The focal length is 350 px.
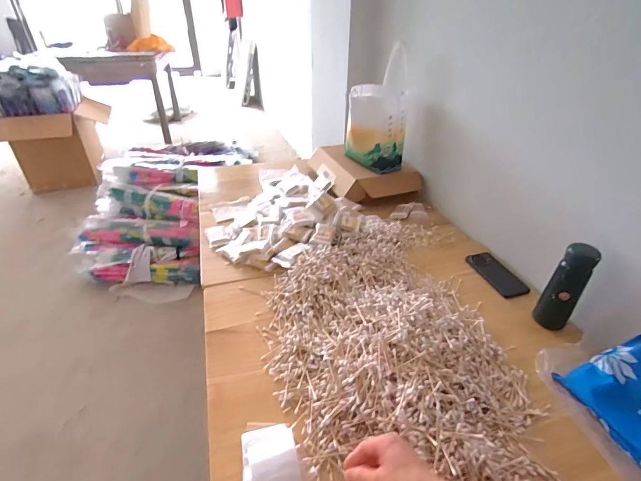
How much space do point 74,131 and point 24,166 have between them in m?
0.43

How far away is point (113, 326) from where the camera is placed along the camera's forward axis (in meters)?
1.31

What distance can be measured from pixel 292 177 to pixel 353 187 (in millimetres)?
250

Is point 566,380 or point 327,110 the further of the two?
point 327,110

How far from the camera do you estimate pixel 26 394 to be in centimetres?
109.0

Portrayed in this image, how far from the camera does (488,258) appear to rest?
79.8 centimetres

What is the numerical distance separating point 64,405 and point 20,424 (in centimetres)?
11.2

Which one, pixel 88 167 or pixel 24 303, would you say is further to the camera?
pixel 88 167

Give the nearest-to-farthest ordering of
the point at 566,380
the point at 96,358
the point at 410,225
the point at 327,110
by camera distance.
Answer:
the point at 566,380 < the point at 410,225 < the point at 96,358 < the point at 327,110

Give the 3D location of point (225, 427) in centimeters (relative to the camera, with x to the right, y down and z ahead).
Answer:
(-14.8, 29.2, 54.2)

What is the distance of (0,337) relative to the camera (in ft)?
4.20

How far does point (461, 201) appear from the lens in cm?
93.6

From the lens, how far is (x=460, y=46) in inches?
33.60

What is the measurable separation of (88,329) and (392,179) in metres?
1.22

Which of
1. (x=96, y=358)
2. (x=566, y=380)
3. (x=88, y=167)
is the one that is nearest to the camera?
(x=566, y=380)

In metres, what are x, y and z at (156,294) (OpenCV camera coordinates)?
(-0.670, 0.221, 1.414)

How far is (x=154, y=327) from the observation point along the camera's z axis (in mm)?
1303

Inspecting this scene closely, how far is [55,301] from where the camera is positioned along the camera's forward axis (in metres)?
1.39

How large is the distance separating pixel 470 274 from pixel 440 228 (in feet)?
0.56

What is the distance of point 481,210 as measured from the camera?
2.860 feet

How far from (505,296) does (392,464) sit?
1.584ft

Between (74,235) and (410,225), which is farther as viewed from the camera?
(74,235)

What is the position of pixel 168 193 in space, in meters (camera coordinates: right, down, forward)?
(-0.655, -0.202, 1.492)
